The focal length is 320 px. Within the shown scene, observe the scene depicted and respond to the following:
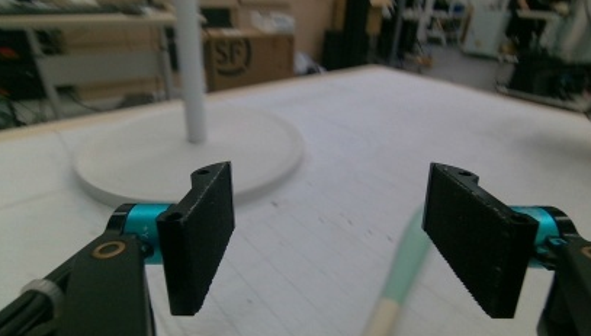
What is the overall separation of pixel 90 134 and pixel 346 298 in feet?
1.024

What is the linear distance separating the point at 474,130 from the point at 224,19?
100.83 inches

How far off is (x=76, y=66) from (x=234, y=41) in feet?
2.666

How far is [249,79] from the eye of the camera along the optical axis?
1903 millimetres

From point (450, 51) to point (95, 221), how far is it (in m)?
5.681

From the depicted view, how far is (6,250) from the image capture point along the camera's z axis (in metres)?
0.192

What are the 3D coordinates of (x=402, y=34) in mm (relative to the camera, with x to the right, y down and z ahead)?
(1295, -1610, 3769)

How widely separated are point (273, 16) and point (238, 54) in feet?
1.164

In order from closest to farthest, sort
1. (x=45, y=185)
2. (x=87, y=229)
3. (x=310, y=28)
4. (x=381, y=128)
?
(x=87, y=229) → (x=45, y=185) → (x=381, y=128) → (x=310, y=28)

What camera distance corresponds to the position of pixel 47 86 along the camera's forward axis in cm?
157.5

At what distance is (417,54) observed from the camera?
154.48 inches

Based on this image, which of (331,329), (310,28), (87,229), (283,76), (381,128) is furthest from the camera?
(310,28)

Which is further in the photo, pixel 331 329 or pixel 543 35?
pixel 543 35

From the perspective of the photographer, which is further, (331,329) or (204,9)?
(204,9)

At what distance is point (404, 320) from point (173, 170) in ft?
0.658

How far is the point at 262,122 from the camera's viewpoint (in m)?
0.361

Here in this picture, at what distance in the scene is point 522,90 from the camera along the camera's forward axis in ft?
9.686

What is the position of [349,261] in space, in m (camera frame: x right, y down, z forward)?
(0.034, 0.059, 0.199)

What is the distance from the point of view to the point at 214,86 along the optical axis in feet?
6.056

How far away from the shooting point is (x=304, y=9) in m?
3.030

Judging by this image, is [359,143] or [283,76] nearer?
[359,143]

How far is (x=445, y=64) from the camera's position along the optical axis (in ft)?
13.207

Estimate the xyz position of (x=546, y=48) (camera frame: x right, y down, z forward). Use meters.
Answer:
(2.499, -1.184, 3.080)
